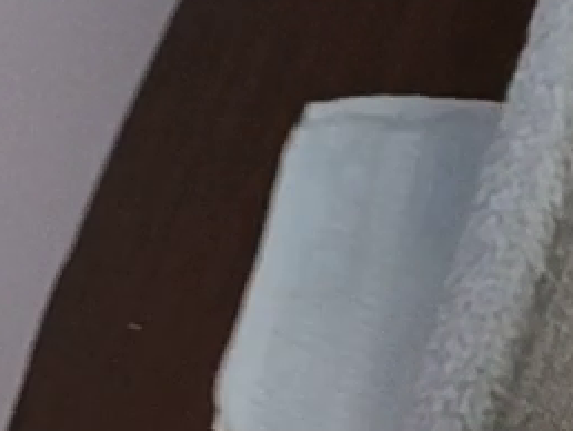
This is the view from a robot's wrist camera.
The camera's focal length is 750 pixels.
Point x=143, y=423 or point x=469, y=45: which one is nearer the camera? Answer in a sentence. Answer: Between point x=143, y=423 and point x=469, y=45, the one that comes first in depth is point x=469, y=45.
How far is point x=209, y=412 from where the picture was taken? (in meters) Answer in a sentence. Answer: Relative to the camera, point x=209, y=412 sits at a depth of 0.384m.
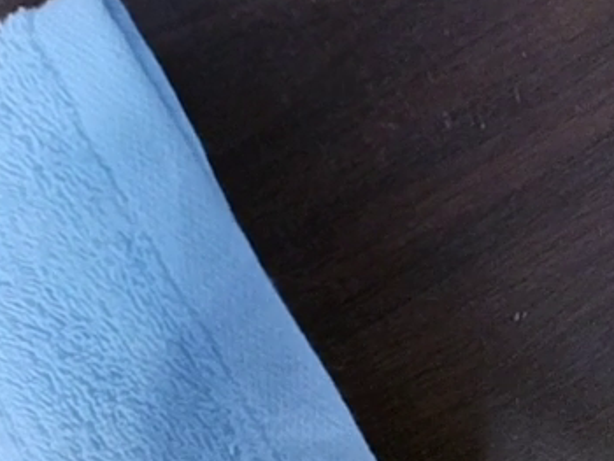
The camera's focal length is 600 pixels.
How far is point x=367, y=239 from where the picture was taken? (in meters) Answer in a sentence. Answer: Relative to the camera, point x=367, y=239 sits at a depth of 0.111m.
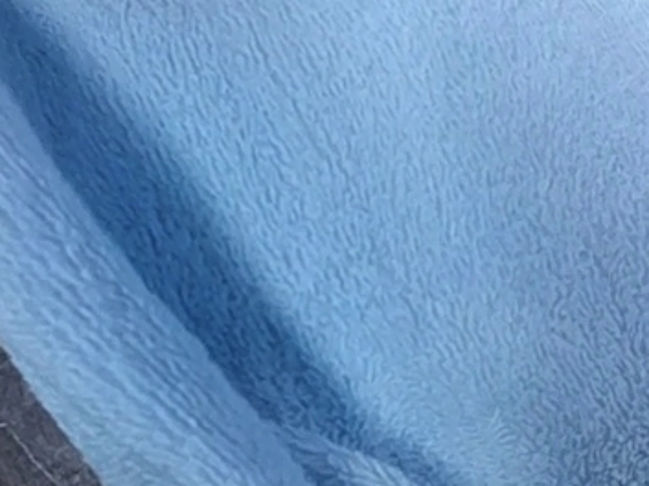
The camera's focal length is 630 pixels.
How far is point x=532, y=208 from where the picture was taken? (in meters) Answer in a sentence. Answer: Relative to the camera, point x=532, y=208 sits at a depth of 0.106m.
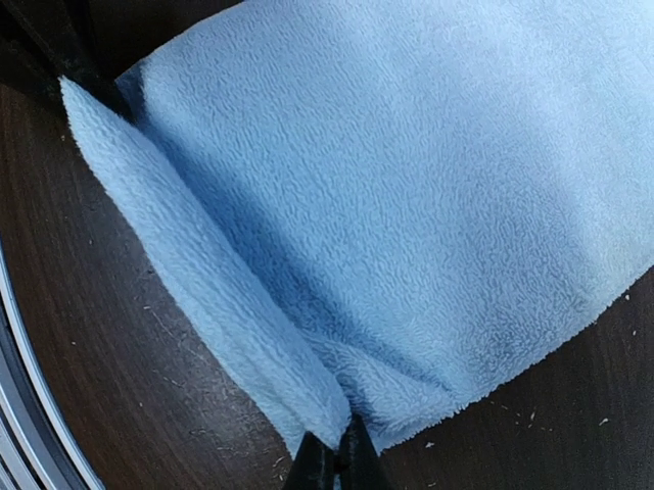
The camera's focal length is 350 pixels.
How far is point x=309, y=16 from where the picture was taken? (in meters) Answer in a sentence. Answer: Relative to the camera, point x=309, y=16 sits at a depth of 0.107m.
